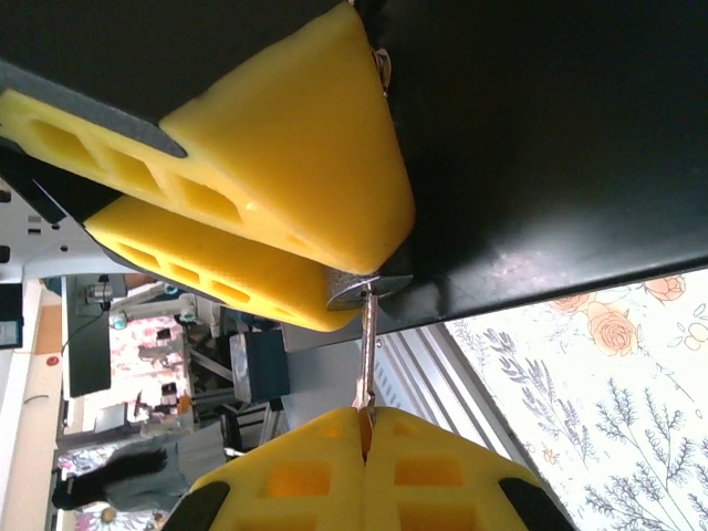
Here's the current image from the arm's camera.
Is point (363, 86) out past 4 centimetres from the camera? Answer yes or no.
=> yes
what depth is point (321, 368) at
[centimetres] Roughly is fine. Write numbers in words.
=> sixty-six centimetres
Say the depth of point (105, 147). [centimetres] Roughly is fine. Write numbers in words.
=> six centimetres
need distance point (145, 240) to point (315, 18)
[centimetres] Roughly is fine. Write numbers in words.
=> six centimetres
